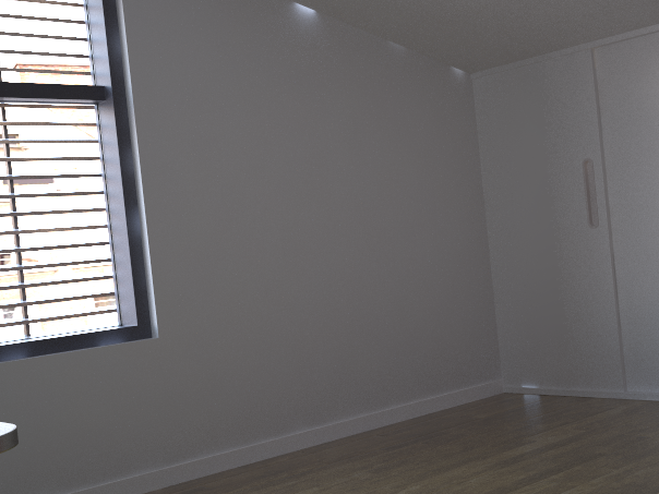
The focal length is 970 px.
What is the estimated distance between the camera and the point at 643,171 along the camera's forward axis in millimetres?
4557

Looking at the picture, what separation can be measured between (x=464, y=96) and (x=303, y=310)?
1.62m

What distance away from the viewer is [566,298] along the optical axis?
16.1 feet

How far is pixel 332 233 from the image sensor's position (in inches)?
180

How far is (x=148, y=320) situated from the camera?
13.0 ft

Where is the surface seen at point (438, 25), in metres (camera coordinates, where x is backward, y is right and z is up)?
(-4.64, 0.52, 1.06)

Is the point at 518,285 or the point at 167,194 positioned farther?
the point at 518,285

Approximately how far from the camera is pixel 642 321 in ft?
15.1

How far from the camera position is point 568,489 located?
3193 mm

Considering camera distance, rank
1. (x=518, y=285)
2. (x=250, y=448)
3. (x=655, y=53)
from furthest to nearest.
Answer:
(x=518, y=285) > (x=655, y=53) > (x=250, y=448)

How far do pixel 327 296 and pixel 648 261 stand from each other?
5.06 feet

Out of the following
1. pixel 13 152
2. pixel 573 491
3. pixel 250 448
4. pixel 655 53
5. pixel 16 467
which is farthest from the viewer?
pixel 655 53

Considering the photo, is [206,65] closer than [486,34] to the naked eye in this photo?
Yes

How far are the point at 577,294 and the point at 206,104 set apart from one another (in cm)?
210

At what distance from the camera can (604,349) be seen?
4763 mm

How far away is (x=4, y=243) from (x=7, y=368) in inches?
19.7

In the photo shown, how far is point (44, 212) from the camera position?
12.6 ft

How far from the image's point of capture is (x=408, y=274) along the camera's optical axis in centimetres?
487

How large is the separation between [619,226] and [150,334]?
2.31 m

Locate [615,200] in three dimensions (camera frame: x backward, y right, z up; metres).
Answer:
(-4.68, 1.40, 0.23)

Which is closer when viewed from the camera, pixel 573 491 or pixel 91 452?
pixel 573 491

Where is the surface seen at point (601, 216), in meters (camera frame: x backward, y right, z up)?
(-4.72, 1.34, 0.15)

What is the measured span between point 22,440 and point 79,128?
1.26 metres
